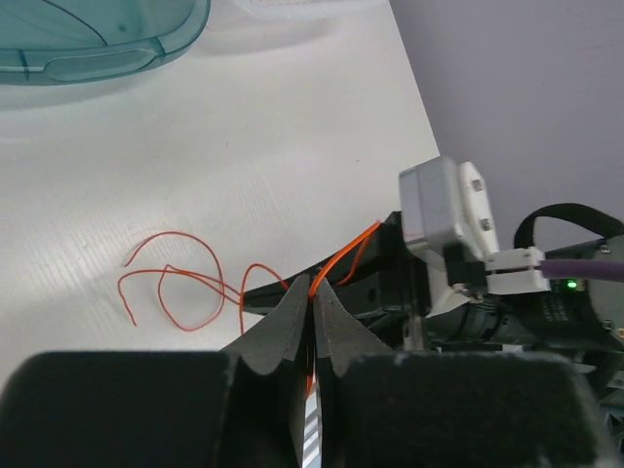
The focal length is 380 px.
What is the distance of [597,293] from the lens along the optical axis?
0.17 meters

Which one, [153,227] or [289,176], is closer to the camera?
[153,227]

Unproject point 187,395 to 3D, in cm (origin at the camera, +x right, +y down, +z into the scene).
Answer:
(-1.0, 1.3, 3.1)

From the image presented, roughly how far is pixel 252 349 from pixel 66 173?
338 mm

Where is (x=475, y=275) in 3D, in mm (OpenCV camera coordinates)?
(67, 15, 158)

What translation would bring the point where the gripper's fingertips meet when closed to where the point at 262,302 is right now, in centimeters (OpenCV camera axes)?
(-3.5, 2.7, 11.8)

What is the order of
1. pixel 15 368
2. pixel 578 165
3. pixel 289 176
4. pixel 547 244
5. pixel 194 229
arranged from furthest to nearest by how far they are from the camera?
pixel 547 244
pixel 578 165
pixel 289 176
pixel 194 229
pixel 15 368

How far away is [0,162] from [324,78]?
1.300 ft

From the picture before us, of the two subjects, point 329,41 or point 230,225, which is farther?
point 329,41

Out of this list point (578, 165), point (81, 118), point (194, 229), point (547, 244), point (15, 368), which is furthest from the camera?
point (547, 244)

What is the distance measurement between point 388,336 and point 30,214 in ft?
1.00

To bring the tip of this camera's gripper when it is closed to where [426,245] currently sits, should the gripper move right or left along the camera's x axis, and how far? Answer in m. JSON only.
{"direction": "right", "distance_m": 0.049}

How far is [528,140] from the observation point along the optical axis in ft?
2.18

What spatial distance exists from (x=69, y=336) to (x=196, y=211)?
0.16 m

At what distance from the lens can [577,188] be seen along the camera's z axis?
2.107 feet

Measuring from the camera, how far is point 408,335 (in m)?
0.21

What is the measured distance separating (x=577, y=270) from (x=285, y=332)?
5.07 inches

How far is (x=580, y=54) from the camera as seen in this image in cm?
57.0

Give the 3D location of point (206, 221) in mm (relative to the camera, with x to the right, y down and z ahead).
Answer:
(-117, -20, 411)

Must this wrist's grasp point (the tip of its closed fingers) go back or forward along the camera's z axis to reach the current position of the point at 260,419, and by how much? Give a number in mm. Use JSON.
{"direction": "back", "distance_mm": 102}

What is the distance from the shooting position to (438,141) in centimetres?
77.6

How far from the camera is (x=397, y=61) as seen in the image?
0.66 m

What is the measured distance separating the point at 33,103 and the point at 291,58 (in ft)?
1.01

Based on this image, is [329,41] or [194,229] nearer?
[194,229]

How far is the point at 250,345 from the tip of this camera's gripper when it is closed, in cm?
7.0

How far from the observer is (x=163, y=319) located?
37.3 centimetres

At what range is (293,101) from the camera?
1.656ft
